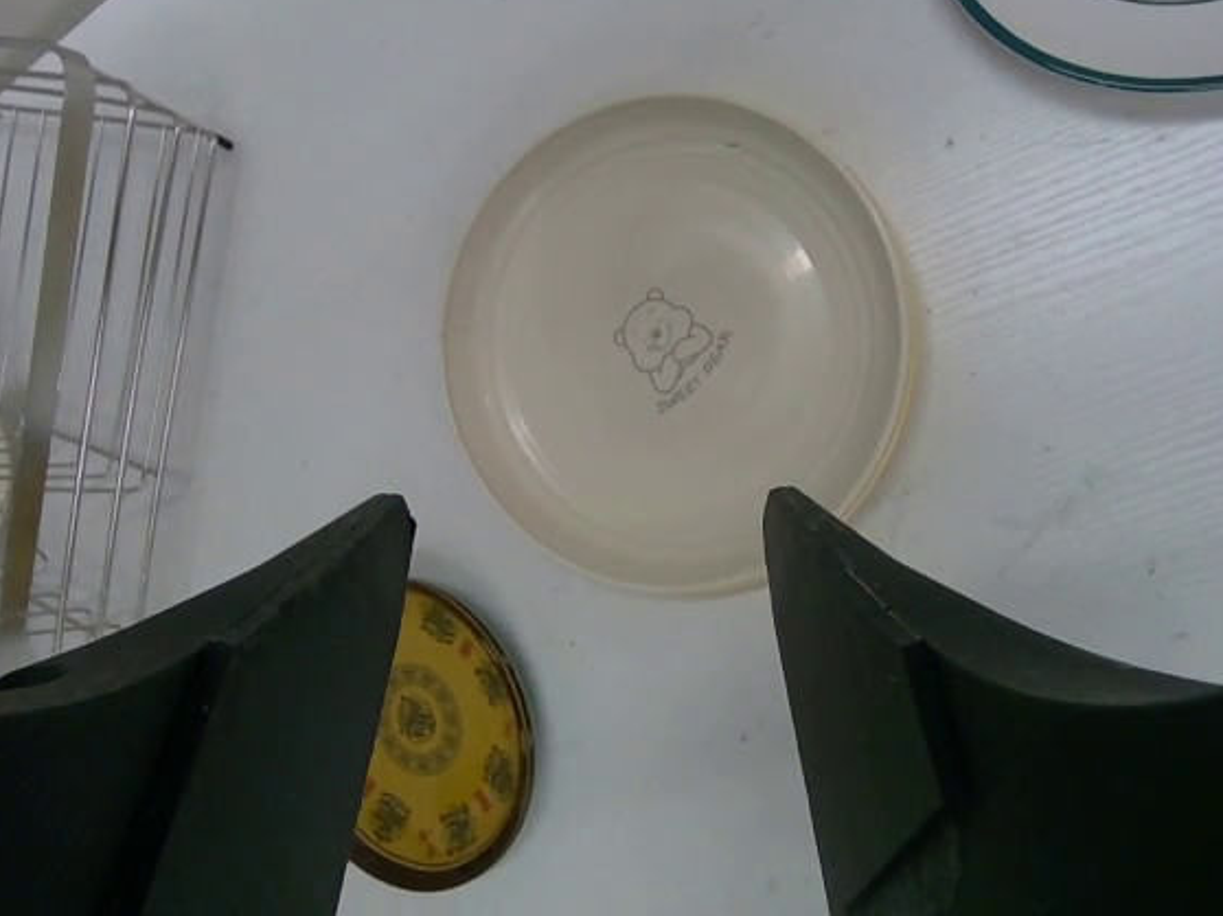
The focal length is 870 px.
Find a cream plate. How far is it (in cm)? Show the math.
Pixel: (678, 334)
Edge pixels: (509, 174), (847, 512)
Size in pixels = √((847 - 509)² + (512 - 174)²) = 478 px
Physical size ≈ 20.0 cm
Distance from the camera = focal length × physical size / size in pixels = 870 × 20.0 / 478 = 36.4 cm
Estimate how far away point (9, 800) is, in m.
0.053
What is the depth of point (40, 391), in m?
0.398
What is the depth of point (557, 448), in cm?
38.4
